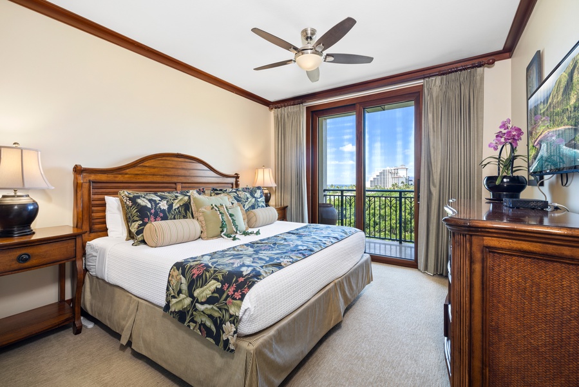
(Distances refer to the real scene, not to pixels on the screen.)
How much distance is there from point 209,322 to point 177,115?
2.72 m

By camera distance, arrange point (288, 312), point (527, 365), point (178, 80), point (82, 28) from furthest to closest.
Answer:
point (178, 80) → point (82, 28) → point (288, 312) → point (527, 365)

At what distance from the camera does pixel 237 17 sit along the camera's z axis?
7.79 feet

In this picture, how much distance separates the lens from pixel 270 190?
4867 mm

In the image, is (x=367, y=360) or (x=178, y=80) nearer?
(x=367, y=360)

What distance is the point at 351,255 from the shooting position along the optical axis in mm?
2463

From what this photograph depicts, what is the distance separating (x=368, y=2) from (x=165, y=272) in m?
2.62

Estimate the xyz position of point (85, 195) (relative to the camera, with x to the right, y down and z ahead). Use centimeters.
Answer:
(-188, 2, 241)

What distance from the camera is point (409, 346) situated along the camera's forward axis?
6.38 feet

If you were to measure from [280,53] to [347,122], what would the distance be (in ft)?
5.55

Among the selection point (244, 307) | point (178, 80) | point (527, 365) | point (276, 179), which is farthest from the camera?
point (276, 179)

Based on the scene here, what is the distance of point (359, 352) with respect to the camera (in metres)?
1.88

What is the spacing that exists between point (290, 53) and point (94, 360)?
338 centimetres

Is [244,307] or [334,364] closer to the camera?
[244,307]

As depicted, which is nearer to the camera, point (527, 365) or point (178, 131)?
point (527, 365)

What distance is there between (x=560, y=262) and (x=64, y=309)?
3.13 meters

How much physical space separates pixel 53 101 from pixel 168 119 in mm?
1074

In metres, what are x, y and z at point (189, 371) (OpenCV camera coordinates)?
(-0.57, 1.02, 1.49)

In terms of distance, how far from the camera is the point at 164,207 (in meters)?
2.41

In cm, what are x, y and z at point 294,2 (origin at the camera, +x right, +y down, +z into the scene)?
(4, -159, 218)

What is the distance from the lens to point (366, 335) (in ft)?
6.86

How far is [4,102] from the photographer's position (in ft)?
6.72

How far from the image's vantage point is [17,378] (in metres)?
1.63
